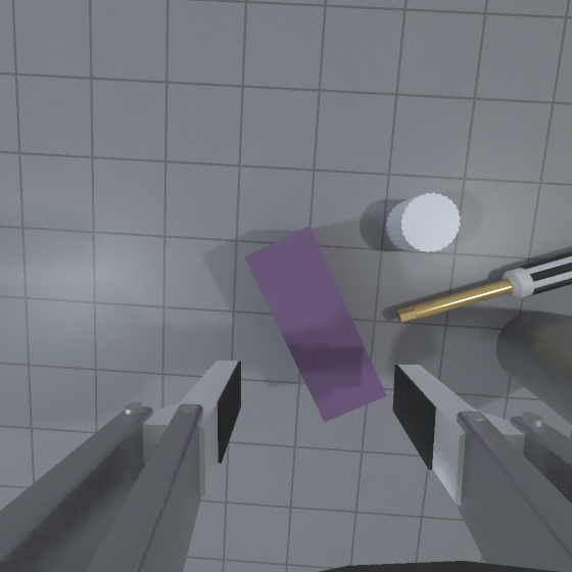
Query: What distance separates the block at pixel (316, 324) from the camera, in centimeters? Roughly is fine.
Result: Approx. 17 cm.
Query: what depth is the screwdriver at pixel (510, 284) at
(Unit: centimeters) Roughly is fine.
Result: Approx. 20 cm.
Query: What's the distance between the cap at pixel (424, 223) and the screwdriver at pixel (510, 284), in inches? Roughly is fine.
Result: Approx. 3 in.
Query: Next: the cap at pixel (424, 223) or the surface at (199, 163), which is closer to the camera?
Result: The cap at pixel (424, 223).
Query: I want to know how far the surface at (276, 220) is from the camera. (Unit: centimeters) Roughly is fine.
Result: Approx. 21 cm.
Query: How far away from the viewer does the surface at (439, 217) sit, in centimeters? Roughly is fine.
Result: Approx. 18 cm.
